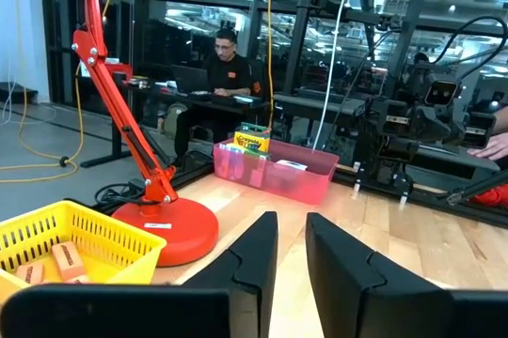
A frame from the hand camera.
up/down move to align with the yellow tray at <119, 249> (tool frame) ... Down: 144 mm
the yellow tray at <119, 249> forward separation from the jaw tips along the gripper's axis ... 196 mm
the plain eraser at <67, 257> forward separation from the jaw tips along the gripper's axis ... 186 mm
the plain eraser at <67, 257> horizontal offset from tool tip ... Left: 227 mm
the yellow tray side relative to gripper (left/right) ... Left
